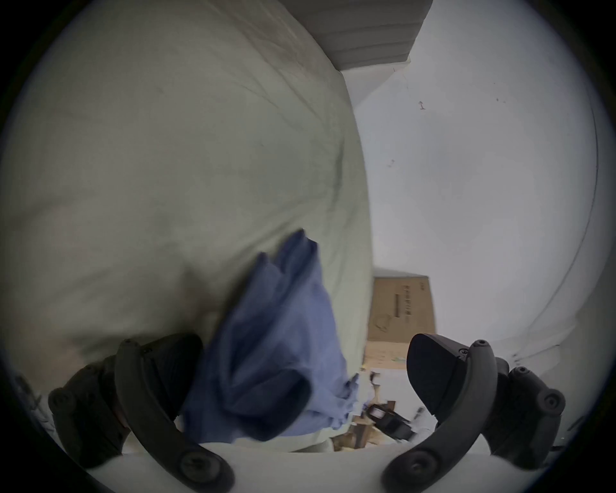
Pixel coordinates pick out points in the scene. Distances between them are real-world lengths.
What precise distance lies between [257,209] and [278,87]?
140mm

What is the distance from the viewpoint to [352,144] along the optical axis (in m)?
0.578

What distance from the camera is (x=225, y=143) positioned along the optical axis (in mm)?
92

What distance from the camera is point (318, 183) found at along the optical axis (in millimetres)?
242

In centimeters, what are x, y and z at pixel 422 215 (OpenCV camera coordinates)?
(74.7, -21.0, 103.2)

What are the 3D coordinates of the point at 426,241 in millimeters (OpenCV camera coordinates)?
(842, -41, 1122)

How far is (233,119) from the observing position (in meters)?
0.094

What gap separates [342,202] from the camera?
1.233 feet

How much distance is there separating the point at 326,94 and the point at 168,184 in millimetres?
403

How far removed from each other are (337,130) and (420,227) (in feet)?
3.293

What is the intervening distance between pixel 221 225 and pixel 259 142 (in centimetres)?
7.4

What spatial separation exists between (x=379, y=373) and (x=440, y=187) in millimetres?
2721

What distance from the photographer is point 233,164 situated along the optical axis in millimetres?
100

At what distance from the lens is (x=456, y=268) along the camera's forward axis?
1.136 m

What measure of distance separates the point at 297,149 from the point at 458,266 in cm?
154.0

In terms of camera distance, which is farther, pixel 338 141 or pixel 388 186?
pixel 388 186

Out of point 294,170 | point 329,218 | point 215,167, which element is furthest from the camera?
point 329,218

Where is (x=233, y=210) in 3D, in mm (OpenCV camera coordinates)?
(-45, -22, 103)

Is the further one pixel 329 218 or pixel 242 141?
pixel 329 218

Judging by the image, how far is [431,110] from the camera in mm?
653

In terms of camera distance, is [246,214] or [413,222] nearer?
[246,214]

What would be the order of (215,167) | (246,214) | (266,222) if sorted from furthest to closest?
(266,222) > (246,214) > (215,167)

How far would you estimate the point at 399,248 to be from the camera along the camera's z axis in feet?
4.054
